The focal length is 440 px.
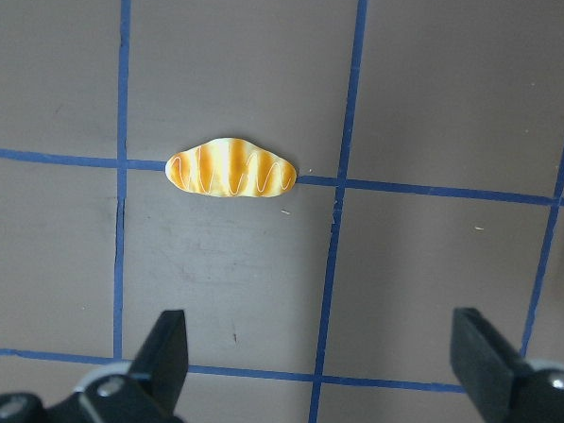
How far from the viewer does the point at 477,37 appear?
453 mm

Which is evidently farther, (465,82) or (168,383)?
(465,82)

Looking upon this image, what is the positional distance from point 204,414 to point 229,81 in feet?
1.298

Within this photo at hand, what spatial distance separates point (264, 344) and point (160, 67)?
0.331 meters

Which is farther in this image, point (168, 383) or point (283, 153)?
point (283, 153)

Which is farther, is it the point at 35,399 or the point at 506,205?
the point at 506,205

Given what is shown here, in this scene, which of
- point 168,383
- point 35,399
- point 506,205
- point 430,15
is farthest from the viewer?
point 506,205

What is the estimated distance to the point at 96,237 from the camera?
19.71 inches

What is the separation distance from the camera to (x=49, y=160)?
484 mm

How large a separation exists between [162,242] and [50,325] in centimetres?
17.1

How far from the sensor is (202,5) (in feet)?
1.477

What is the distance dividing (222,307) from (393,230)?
0.215 meters

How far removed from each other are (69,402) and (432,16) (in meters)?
0.470

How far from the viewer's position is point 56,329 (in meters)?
0.524

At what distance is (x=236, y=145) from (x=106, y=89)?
0.503ft

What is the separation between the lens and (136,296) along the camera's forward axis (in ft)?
1.687

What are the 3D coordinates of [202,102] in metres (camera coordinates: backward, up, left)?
(-0.470, 0.116, 0.084)

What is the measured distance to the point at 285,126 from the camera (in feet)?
1.554

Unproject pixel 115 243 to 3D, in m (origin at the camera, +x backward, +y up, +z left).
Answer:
(-0.502, -0.036, 0.188)

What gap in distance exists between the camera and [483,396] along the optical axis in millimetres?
120

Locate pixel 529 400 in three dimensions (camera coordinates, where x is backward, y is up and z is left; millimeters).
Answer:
(-91, -39, -51)

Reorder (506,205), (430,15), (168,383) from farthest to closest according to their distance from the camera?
1. (506,205)
2. (430,15)
3. (168,383)

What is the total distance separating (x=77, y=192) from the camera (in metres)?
0.490
